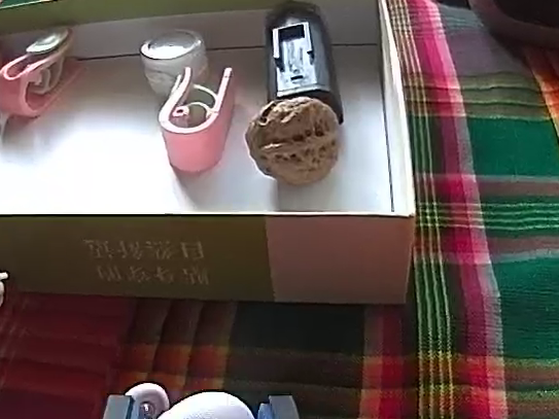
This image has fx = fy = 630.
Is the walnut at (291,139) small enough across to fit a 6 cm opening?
yes
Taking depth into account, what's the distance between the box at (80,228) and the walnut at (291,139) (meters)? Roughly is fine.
0.07 m
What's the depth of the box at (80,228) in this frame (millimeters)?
169 mm
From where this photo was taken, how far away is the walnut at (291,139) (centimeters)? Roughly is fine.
19 cm
